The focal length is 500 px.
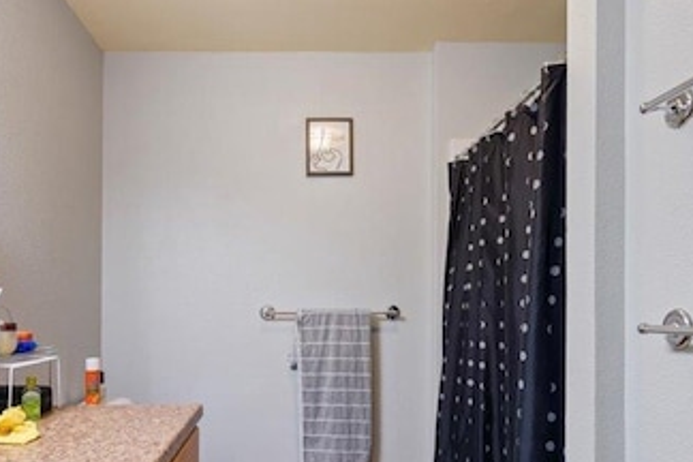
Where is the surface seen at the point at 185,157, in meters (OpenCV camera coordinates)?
(-0.77, -0.32, 2.34)

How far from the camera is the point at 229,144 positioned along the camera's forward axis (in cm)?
237

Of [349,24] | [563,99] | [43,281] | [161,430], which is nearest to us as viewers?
[161,430]

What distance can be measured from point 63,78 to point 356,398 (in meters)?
1.76

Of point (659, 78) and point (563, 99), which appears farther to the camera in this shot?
point (563, 99)

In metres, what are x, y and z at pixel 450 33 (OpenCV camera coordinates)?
(0.42, -0.81, 2.35)

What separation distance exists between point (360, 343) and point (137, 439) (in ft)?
4.40

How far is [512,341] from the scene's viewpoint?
145 centimetres

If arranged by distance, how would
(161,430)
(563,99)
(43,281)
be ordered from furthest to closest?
(43,281), (563,99), (161,430)

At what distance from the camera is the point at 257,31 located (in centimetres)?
226

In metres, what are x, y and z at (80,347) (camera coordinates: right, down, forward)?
(-1.12, 0.49, 1.92)

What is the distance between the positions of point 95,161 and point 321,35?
3.75 feet

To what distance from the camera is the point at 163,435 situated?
98 cm

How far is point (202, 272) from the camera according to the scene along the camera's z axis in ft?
7.46

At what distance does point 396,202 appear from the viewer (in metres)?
2.41

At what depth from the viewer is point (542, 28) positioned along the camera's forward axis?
2.35 metres

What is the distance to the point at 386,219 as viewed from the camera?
2391 millimetres

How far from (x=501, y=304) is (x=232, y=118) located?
4.90 feet

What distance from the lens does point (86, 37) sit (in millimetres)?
2180

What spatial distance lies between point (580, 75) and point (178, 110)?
177cm

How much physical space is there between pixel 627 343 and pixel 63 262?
1823mm

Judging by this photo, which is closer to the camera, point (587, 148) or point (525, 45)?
point (587, 148)
